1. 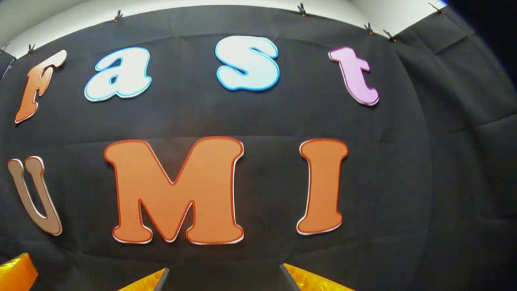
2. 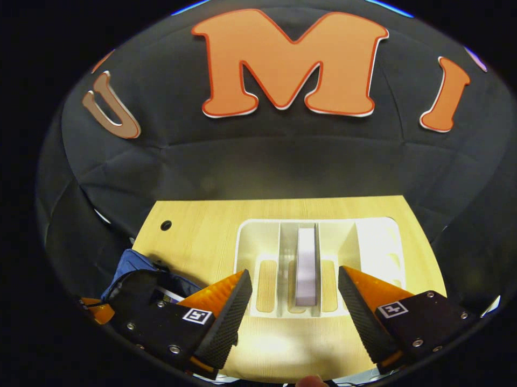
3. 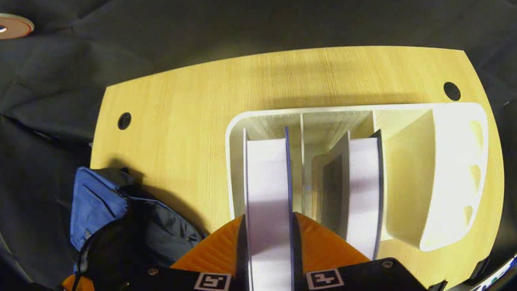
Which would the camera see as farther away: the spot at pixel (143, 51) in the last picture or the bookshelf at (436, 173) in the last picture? the spot at pixel (143, 51) in the last picture
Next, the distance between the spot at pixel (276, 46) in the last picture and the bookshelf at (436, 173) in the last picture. 393 mm
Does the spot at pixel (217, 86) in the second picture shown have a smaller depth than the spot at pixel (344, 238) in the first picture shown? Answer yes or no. yes
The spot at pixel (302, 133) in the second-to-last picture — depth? 362 mm
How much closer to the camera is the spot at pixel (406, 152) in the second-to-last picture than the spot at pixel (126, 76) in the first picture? 168 mm
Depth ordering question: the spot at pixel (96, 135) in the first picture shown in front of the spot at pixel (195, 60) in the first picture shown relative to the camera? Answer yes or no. yes
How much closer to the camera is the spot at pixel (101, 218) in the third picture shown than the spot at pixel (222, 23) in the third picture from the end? 281 mm
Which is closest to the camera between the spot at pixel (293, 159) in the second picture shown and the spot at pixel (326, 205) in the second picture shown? the spot at pixel (293, 159) in the second picture shown
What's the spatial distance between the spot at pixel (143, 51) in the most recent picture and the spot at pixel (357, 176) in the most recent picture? 446 mm
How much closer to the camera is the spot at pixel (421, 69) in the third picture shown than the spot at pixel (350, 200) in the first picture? 211 mm
